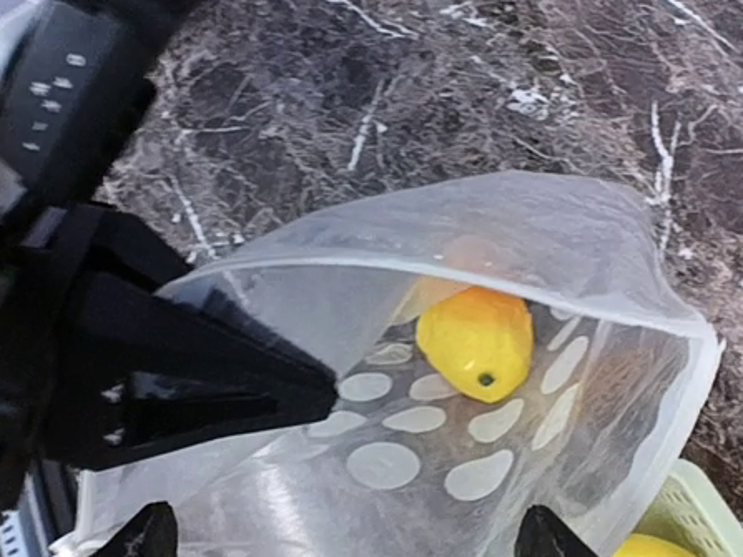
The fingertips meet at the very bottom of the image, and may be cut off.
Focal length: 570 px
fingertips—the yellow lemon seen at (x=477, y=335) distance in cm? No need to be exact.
19
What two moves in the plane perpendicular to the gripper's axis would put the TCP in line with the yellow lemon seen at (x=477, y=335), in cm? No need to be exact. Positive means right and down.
[6, 7]
